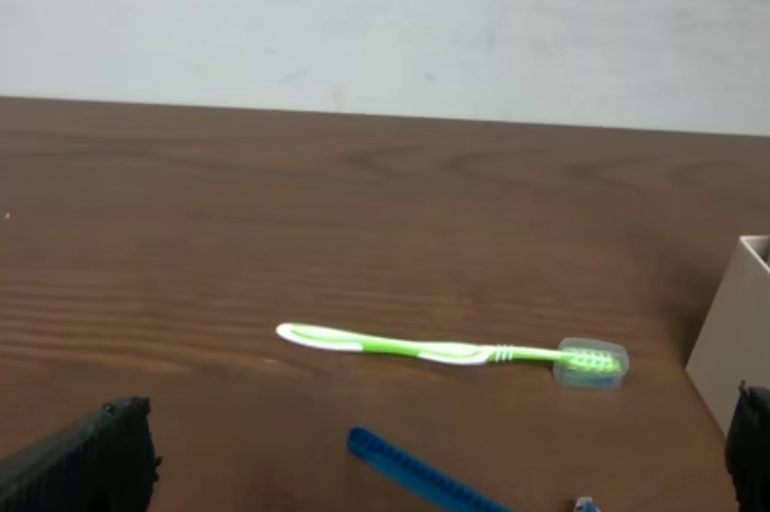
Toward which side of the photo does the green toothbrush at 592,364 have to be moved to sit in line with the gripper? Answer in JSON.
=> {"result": "left"}
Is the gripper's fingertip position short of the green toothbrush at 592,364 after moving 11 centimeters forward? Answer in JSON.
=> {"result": true}
